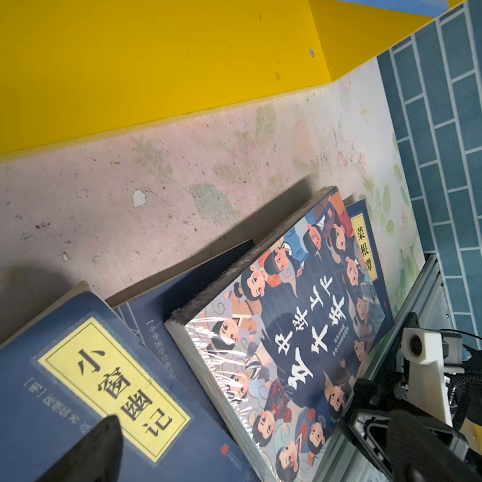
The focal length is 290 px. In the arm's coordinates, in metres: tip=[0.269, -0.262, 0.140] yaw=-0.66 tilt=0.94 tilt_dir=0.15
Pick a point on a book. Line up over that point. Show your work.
Book: at (275, 336)
Where the gripper would land: (129, 376)
Offset right in the image ≈ 0.114 m
Offset up in the image ≈ 0.014 m
Image right, in the arm's axes = (cos(yaw), sin(yaw)) = (cos(-0.66), sin(-0.66)) = (0.790, -0.613)
Image up, in the arm's axes = (-sin(yaw), cos(yaw)) = (0.613, 0.790)
Move = offset right × image right + offset up × image up = 0.114 × (0.790, -0.613) + 0.014 × (0.613, 0.790) = (0.099, -0.059) m
Goal = tip + move = (0.269, -0.262) + (0.099, -0.059) = (0.368, -0.321) m
Length of the move = √(0.099² + (-0.059)²) = 0.115 m
Lined up already (within 0.02 m)? 0.115 ≥ 0.02, so no
